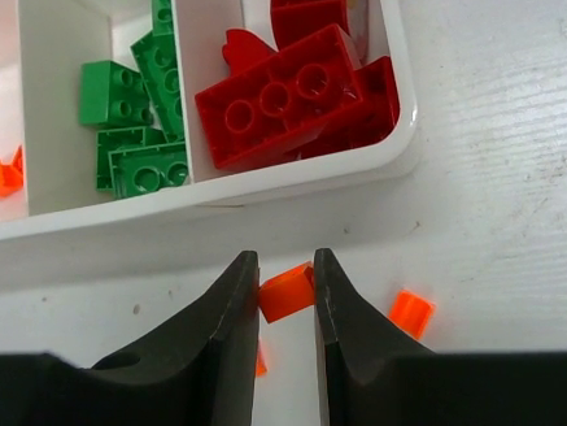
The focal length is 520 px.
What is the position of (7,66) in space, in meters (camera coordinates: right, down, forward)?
(-0.181, -0.096, 0.338)

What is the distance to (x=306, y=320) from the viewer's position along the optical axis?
0.805 feet

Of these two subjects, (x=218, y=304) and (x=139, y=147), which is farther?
(x=139, y=147)

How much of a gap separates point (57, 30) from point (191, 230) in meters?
0.120

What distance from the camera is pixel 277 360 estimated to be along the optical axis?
251 millimetres

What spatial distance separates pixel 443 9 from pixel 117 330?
0.237 metres

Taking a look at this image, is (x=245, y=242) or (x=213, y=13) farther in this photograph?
(x=245, y=242)

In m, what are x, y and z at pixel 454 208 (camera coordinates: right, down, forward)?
(0.074, -0.002, 0.219)

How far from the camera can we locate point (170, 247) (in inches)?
11.01

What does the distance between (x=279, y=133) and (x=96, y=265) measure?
0.162 meters

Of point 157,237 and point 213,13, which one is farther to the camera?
point 157,237

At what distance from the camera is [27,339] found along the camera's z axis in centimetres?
32.1

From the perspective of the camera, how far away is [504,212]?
0.690 feet

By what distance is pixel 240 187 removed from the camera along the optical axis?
0.156m

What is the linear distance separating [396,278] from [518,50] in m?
0.111

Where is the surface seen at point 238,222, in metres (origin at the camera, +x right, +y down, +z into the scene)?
(-0.023, 0.005, 0.263)

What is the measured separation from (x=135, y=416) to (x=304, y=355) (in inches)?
8.06

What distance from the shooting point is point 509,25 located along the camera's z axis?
21.2 centimetres

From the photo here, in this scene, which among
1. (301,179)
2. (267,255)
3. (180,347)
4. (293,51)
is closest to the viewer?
(180,347)

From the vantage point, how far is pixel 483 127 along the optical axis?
0.705 ft

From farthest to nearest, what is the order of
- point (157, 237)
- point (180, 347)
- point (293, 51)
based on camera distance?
point (157, 237) → point (293, 51) → point (180, 347)

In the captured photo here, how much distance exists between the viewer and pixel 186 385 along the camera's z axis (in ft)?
0.191

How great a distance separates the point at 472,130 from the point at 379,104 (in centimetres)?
5.3
